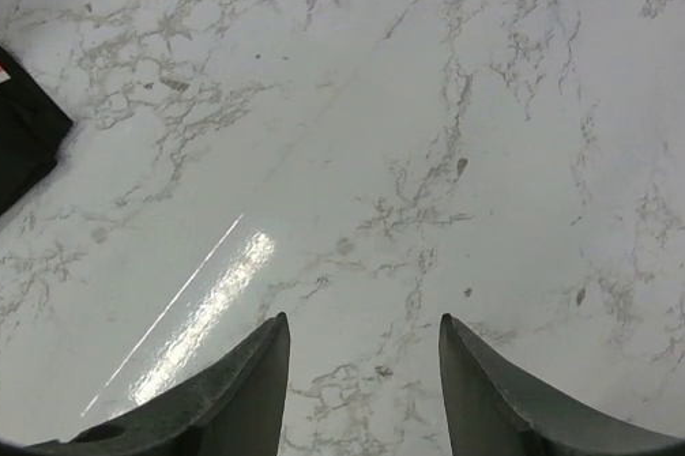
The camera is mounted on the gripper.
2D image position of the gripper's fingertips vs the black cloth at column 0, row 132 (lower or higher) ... Lower.
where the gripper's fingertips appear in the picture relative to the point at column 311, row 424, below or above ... Above.
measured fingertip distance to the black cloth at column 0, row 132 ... 0.408m.
